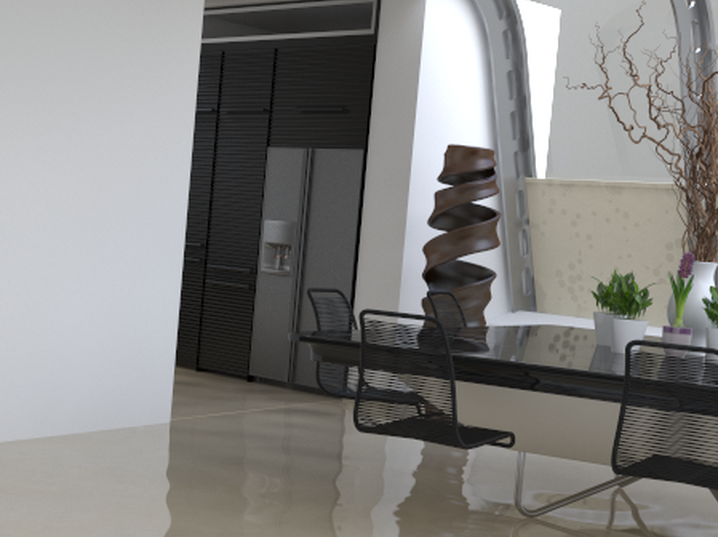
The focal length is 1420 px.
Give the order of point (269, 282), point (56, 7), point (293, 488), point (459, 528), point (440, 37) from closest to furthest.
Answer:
point (459, 528) < point (293, 488) < point (56, 7) < point (440, 37) < point (269, 282)

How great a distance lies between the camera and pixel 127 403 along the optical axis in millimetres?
7881

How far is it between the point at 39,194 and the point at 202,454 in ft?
5.11

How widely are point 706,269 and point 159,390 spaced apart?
127 inches

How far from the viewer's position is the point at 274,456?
7.35m

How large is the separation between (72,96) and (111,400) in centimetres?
168

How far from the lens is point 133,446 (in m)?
7.24

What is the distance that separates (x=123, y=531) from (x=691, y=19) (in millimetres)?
5660

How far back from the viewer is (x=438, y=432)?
512 cm

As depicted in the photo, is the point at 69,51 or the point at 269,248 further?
the point at 269,248

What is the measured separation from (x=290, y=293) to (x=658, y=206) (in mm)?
2727

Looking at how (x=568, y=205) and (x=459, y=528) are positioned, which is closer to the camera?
(x=459, y=528)

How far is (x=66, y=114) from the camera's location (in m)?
7.23

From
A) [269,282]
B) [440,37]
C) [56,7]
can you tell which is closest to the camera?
[56,7]

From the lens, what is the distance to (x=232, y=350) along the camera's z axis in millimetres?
10984

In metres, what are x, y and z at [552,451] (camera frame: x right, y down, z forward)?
(0.81, 0.77, 5.99)

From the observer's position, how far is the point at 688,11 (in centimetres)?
925

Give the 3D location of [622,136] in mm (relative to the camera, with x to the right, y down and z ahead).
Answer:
(1841, -920, 10033)

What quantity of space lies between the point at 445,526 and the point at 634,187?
4.65m

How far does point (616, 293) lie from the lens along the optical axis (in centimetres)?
630

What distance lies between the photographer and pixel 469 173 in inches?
373

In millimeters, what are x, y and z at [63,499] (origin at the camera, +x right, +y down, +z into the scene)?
(-1210, 945, 5732)

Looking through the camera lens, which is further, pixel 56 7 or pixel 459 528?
pixel 56 7
